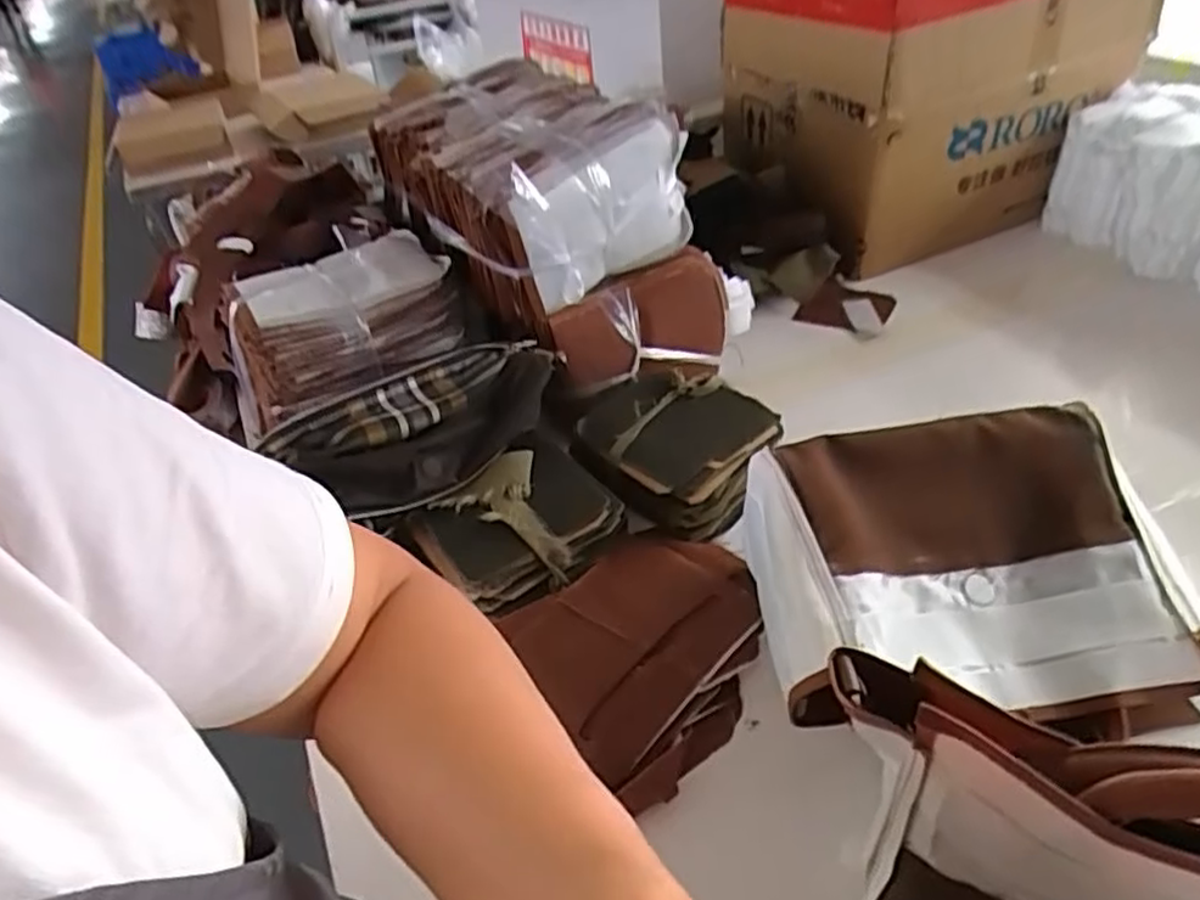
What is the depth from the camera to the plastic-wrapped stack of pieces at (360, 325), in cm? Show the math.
Opposite edges: (234, 369), (459, 292)
True size across the line of sight: about 22.6 cm
Apparent size = sqrt((459 - 234)^2 + (369 - 292)^2) = 238 px
Focal length: about 790 px
Depth = focal length * true size / apparent size = 790 * 22.6 / 238 = 75.0 cm
